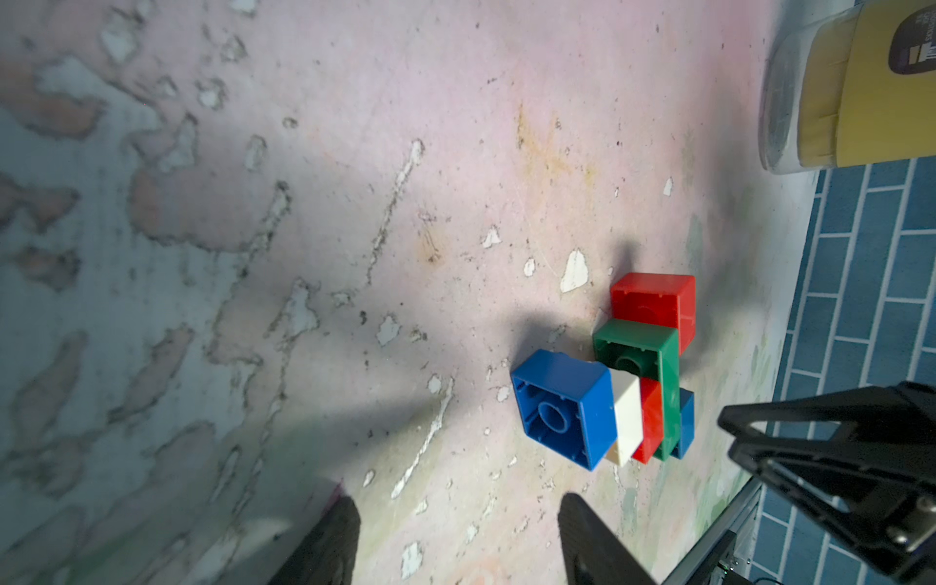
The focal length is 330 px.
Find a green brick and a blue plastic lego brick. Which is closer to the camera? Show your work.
Green brick: pixel (638, 348), depth ≈ 14.1 cm
Blue plastic lego brick: pixel (563, 391), depth ≈ 11.6 cm
Depths: 11.6 < 14.1
Answer: blue plastic lego brick
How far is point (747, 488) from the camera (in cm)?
50.9
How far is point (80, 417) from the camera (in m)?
0.060
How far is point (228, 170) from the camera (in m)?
0.068
